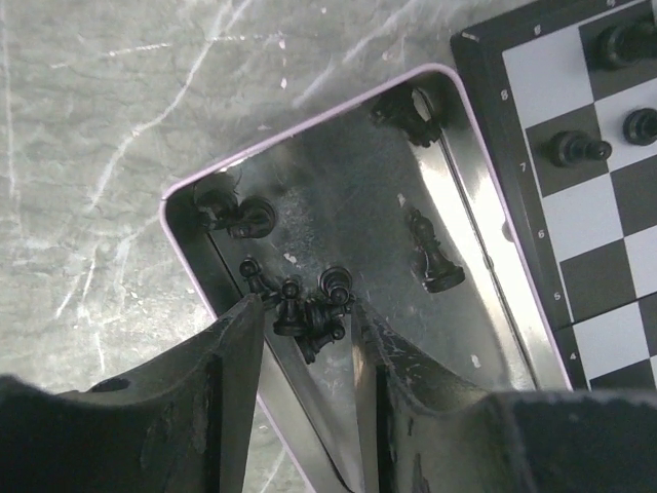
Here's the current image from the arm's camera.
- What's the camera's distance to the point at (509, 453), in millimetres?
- About 31 mm from the camera.
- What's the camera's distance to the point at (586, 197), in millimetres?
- About 197 mm from the camera.
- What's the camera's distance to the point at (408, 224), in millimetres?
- About 209 mm from the camera.
